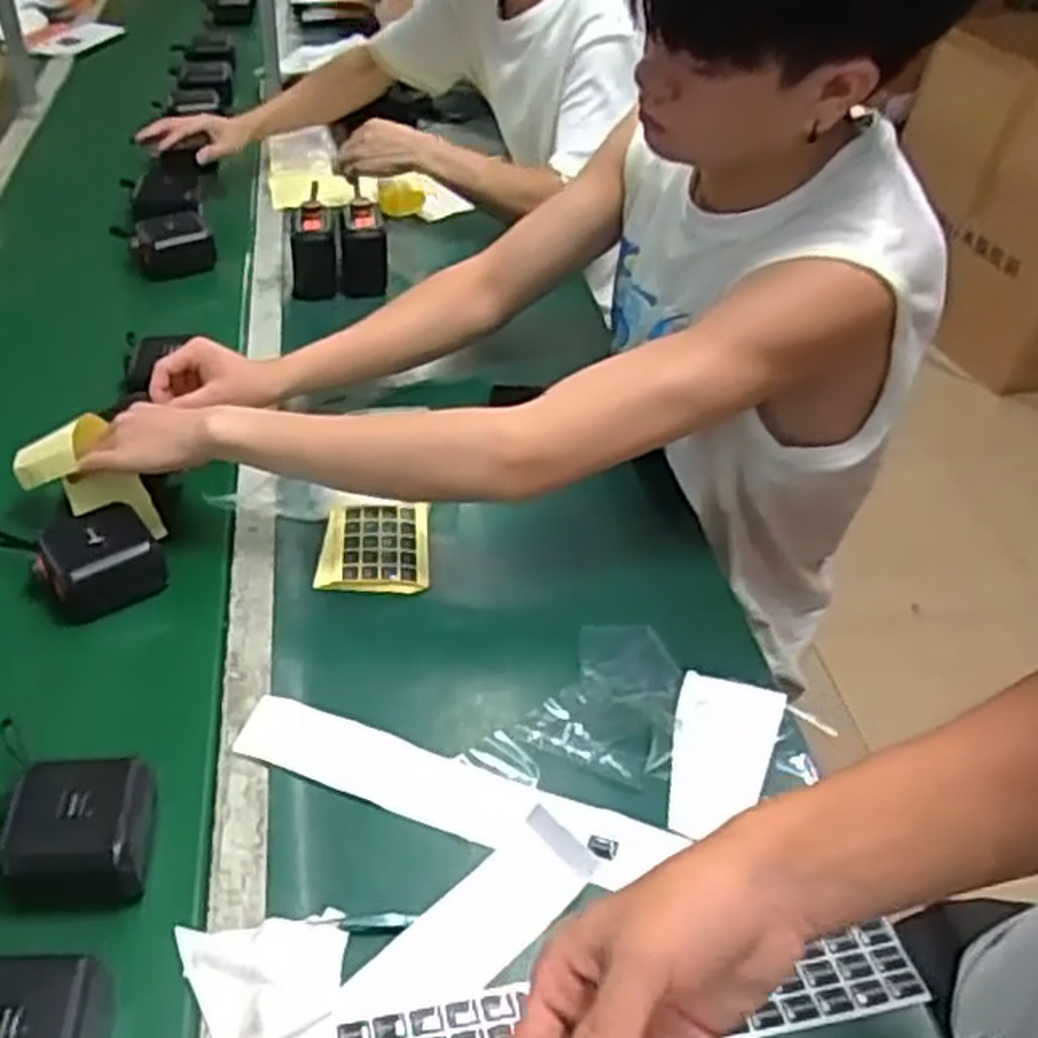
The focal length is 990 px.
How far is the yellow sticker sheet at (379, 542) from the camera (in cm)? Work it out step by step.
Opposite edges: (320, 548), (429, 548)
Physical size ≈ 10.0 cm
Size in pixels = 429 - 320 = 109 px
Depth = focal length × physical size / size in pixels = 990 × 10.0 / 109 = 90.8 cm
